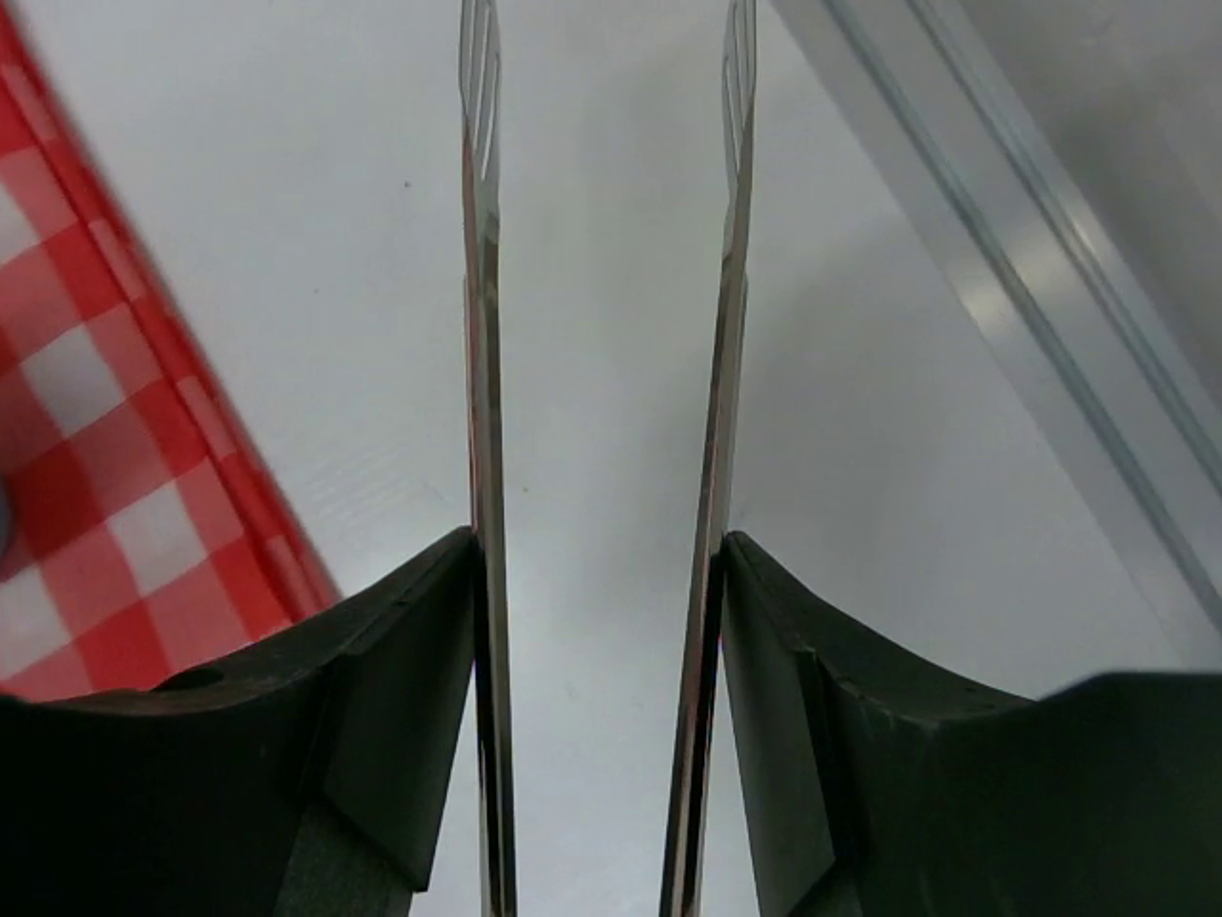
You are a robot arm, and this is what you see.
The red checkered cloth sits 10in from the camera.
